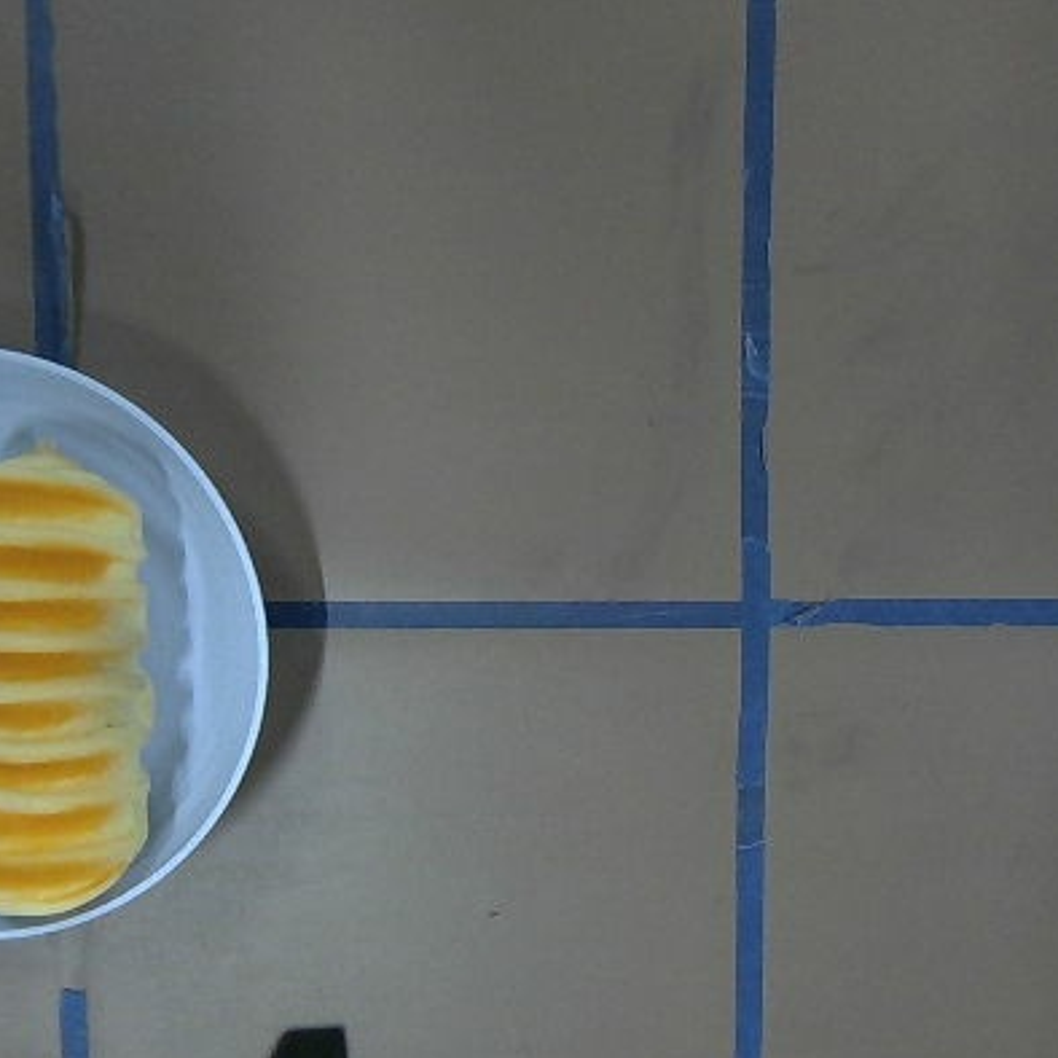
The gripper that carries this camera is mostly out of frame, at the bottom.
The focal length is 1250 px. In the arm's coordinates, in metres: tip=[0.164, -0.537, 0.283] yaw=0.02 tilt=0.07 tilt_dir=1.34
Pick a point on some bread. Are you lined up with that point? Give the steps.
Bread: at (41, 688)
Going straight down, the gripper lands at: (650, 728)
Gap right in the image ≈ -0.195 m
Gap up in the image ≈ 0.025 m
Image right, in the arm's axes = (cos(yaw), sin(yaw)) = (cos(0.02), sin(0.02)) = (1.000, 0.020)
Image up, in the arm's axes = (-sin(yaw), cos(yaw)) = (-0.020, 1.000)
Move = gap right × image right + gap up × image up = -0.195 × (1.000, 0.020) + 0.025 × (-0.020, 1.000) = (-0.196, 0.021) m
New position = tip + move = (0.164, -0.537) + (-0.196, 0.021) = (-0.032, -0.516) m
Length of the move = √((-0.196)² + 0.021²) = 0.197 m
Lined up (within 0.02 m)? 0.197 ≥ 0.02, so no
